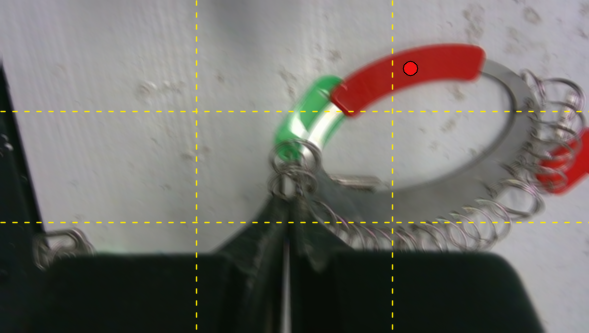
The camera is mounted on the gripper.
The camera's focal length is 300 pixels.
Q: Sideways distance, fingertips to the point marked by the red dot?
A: 6.1 cm to the right.
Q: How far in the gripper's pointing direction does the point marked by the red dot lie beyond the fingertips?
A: About 4.9 cm.
